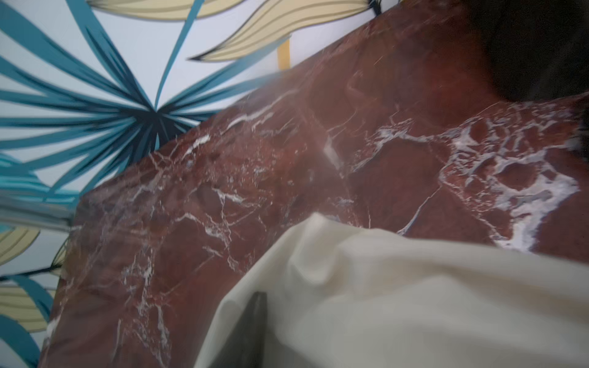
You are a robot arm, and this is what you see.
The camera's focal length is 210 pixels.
point [264, 182] depth value: 25.4 centimetres
point [510, 42] depth value: 17.3 centimetres
point [136, 137] depth value: 33.5 centimetres
point [391, 228] depth value: 18.7 centimetres
point [471, 125] depth value: 19.5 centimetres
point [59, 43] depth value: 22.2 centimetres
measured distance point [185, 221] to point [471, 125]: 33.9 centimetres
depth of point [185, 221]: 27.7 centimetres
